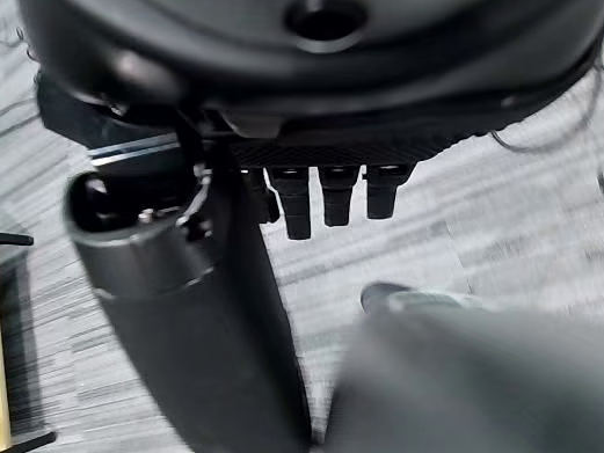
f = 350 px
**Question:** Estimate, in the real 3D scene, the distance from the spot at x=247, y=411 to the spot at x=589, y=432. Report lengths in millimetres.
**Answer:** 67 mm.

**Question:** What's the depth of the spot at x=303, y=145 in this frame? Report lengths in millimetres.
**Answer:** 66 mm.

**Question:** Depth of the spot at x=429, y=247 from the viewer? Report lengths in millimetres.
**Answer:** 567 mm.

